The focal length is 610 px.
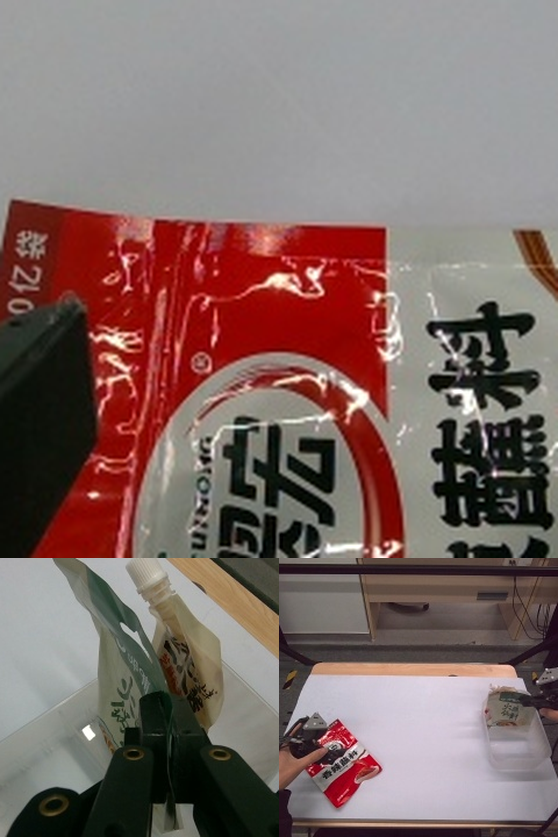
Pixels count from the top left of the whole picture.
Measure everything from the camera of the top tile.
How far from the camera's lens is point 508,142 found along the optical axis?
191 mm

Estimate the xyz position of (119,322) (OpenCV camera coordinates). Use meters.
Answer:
(-0.041, 0.011, 0.160)

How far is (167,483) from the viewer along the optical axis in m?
0.15

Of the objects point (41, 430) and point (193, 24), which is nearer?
point (41, 430)

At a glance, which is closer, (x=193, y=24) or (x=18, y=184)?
(x=18, y=184)

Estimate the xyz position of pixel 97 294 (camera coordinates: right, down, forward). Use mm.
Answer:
(-48, 4, 162)

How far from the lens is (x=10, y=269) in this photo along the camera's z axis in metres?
0.16

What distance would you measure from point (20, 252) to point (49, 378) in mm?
90

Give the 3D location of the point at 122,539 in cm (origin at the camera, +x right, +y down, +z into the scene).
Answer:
(-3.7, 6.1, 14.3)

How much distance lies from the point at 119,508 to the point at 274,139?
0.12m

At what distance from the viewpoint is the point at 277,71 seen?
8.31 inches

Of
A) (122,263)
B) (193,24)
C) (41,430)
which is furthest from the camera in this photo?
(193,24)

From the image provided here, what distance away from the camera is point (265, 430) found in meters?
0.15

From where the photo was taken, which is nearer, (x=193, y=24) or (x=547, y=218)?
(x=547, y=218)

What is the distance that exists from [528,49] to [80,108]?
15.4 centimetres

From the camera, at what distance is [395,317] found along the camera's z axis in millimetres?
161

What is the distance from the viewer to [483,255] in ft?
0.54

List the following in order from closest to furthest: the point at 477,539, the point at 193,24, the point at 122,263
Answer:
the point at 477,539 → the point at 122,263 → the point at 193,24

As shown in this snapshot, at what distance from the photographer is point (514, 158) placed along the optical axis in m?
0.19

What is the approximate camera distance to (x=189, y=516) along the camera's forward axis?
0.14 metres

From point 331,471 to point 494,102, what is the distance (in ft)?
0.42

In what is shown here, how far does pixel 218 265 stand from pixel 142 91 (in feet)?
0.27
